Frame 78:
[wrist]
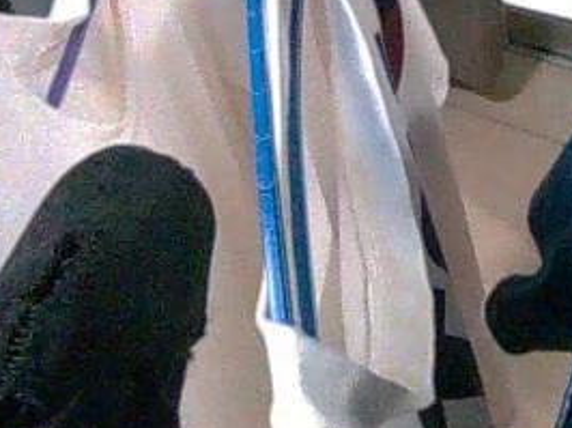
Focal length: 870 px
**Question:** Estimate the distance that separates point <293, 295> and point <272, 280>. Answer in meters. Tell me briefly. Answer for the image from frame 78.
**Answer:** About 0.006 metres, straight-line.

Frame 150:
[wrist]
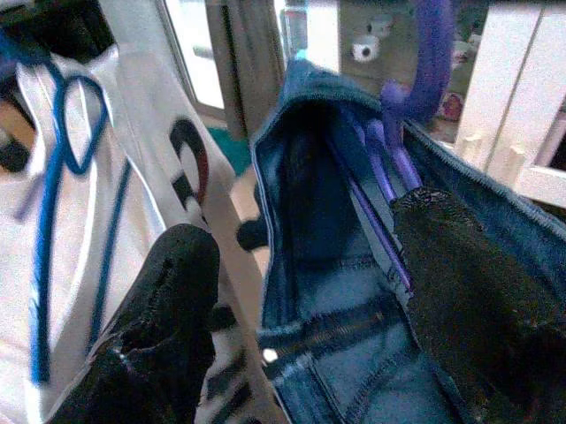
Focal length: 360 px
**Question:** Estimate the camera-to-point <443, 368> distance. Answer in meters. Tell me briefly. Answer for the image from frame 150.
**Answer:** The depth is 0.078 metres.

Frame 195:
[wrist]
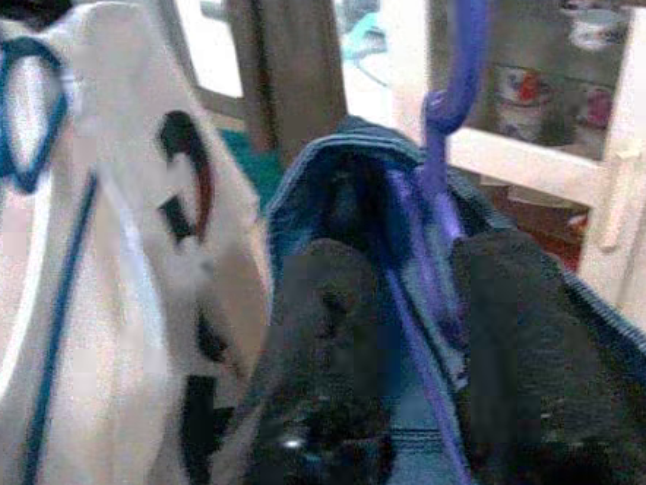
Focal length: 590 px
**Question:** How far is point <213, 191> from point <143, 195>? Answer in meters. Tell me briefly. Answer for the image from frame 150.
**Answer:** I'd say 0.158 metres.

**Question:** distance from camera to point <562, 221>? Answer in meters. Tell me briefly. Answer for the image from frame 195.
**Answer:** Roughly 0.819 metres.

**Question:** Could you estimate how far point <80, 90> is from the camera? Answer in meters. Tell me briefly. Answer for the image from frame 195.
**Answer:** 0.262 metres.

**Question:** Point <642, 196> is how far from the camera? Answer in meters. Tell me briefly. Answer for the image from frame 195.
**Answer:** About 0.630 metres.

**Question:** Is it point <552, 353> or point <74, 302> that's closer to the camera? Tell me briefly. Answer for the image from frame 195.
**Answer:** Point <552, 353>, it seems.

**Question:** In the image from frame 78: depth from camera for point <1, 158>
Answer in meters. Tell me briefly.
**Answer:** It's 0.285 metres away.

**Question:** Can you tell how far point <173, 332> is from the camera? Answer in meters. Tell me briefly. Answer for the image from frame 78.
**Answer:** The depth is 0.090 metres.

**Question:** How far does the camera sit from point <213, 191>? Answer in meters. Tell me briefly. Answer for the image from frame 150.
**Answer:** About 0.411 metres.

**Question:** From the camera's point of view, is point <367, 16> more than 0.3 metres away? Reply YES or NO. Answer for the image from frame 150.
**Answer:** YES

